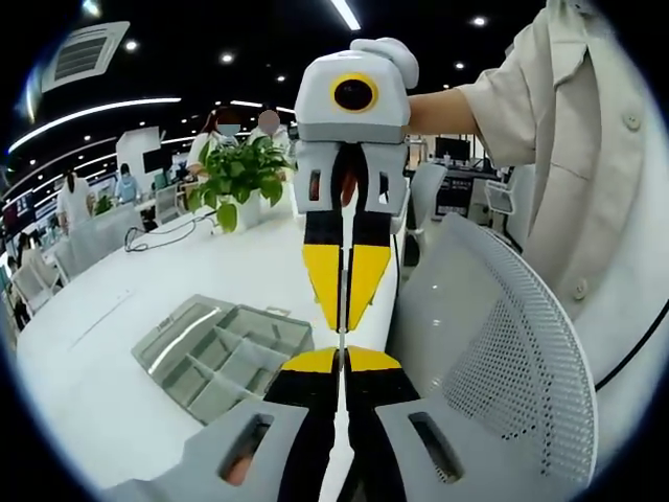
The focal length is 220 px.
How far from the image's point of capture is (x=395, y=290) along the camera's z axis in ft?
1.202

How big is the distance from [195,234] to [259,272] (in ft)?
1.540

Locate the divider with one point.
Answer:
(342, 337)

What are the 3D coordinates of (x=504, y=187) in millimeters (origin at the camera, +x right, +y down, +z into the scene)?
(1689, -640, 1739)

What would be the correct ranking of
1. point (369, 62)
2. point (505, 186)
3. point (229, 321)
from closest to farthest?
point (369, 62)
point (229, 321)
point (505, 186)

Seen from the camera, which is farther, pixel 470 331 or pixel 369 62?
pixel 470 331

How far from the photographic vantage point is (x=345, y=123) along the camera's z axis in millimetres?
128

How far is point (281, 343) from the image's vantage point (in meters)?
0.265

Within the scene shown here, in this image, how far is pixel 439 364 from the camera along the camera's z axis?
0.585ft

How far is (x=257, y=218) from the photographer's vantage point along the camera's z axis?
0.734m

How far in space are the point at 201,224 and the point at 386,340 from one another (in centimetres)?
90.3

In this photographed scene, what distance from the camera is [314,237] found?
123mm

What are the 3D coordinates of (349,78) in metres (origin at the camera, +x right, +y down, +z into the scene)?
(0.005, -0.096, 0.096)

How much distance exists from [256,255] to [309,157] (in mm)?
422

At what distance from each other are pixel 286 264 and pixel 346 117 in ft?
1.263

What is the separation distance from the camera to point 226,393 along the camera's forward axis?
18.8 cm

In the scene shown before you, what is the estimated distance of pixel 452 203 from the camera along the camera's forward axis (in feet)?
9.262
